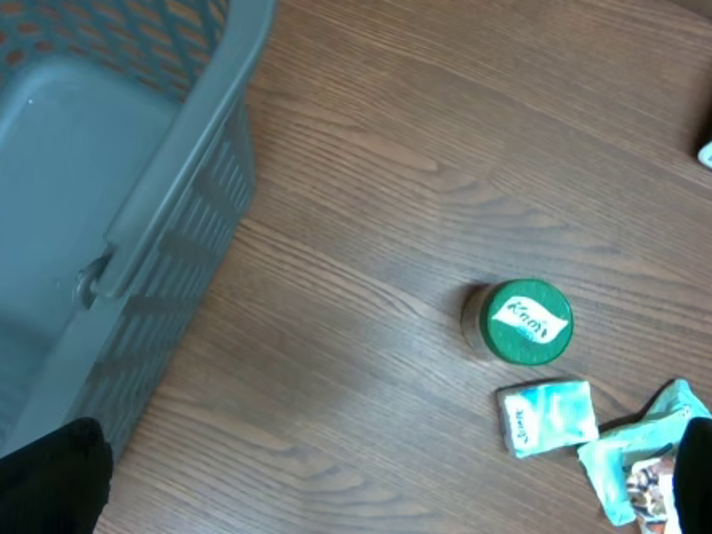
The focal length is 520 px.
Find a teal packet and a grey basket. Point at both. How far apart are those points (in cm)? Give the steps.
Teal packet: pixel (547, 416), depth ≈ 43.5 cm
Grey basket: pixel (52, 162), depth ≈ 44.5 cm
Offset across the image ≈ 47.4 cm
Depth offset = 44.5 − 43.5 = 1.0 cm
Straight-line distance = √(offset across the image² + depth offset²) = √(47.4² + 1.0²) = 47.4 cm
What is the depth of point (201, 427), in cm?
45.1
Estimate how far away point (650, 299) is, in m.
0.479
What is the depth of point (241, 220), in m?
0.472
